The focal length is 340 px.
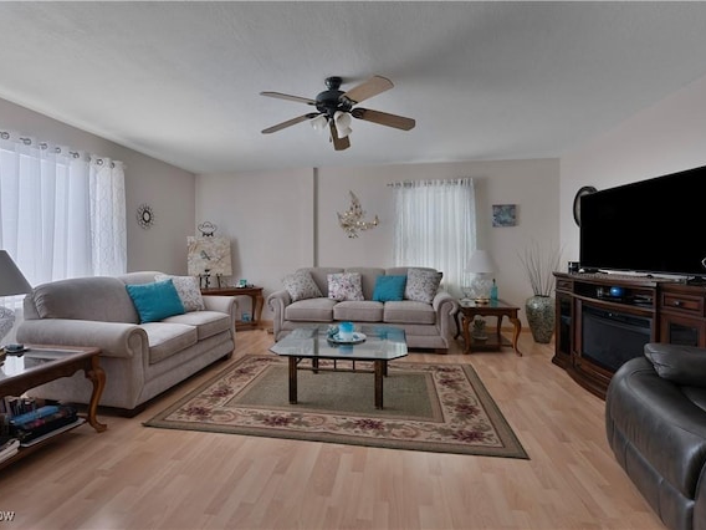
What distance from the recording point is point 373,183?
16.4ft

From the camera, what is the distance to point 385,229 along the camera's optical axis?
5.01 m

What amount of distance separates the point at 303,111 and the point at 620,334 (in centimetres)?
315

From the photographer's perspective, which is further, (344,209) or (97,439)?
(344,209)

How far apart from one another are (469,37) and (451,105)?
0.94m

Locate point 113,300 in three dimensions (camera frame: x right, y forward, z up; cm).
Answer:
(-207, 290, -31)

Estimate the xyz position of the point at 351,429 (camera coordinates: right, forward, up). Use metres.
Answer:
(-0.01, 2.19, -1.05)

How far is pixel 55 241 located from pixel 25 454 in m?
2.08

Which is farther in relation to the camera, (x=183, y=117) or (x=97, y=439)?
(x=183, y=117)

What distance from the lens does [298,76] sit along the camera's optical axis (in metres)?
2.36

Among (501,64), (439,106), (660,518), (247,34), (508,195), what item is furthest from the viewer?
(508,195)

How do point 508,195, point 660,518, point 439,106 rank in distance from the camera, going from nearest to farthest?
point 660,518 → point 439,106 → point 508,195

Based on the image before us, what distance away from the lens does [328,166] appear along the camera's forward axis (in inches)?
196

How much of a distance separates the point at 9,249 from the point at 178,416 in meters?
1.97

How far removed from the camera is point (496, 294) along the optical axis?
4.46 metres

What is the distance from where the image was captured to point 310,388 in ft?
9.31

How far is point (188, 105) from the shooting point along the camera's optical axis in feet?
9.29

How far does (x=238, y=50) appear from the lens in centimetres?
207

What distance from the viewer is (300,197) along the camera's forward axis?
16.9 ft

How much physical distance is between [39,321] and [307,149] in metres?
3.04

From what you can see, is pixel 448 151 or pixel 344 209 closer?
pixel 448 151

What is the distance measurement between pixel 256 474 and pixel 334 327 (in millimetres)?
1581

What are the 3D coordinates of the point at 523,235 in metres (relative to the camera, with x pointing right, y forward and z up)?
(2.32, 4.74, 0.40)
